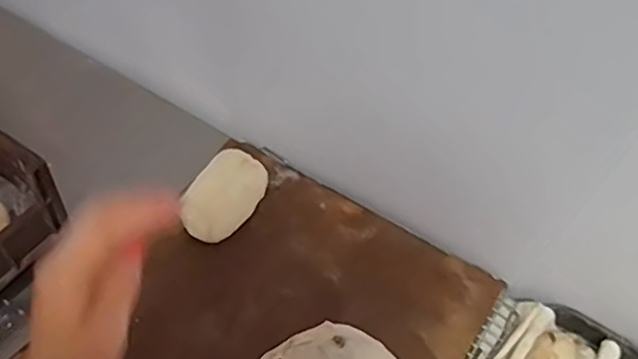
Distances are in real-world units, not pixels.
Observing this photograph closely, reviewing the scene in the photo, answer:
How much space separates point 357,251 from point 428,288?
94 mm

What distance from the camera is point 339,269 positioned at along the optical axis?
30.11 inches

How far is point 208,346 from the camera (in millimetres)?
691

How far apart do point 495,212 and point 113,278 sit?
65.4cm

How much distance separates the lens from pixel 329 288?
75.3cm

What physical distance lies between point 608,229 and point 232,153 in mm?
507

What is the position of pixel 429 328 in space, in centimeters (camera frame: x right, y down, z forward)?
(12.1, 17.0, 72.4)

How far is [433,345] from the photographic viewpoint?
712 millimetres

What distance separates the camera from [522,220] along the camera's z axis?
87.3 cm

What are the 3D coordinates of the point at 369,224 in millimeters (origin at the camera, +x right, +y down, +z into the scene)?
(60, 58, 800)

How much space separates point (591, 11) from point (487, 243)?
1.030 feet

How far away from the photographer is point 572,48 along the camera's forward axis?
82.9cm

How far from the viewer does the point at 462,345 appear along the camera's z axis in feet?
2.340

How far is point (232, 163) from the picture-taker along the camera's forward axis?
0.790 m

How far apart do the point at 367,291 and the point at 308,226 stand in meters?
0.111

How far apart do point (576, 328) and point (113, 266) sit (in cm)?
59.6

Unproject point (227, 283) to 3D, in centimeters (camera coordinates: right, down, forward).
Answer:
(-11.4, 12.7, 73.8)

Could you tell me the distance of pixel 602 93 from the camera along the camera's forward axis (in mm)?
827
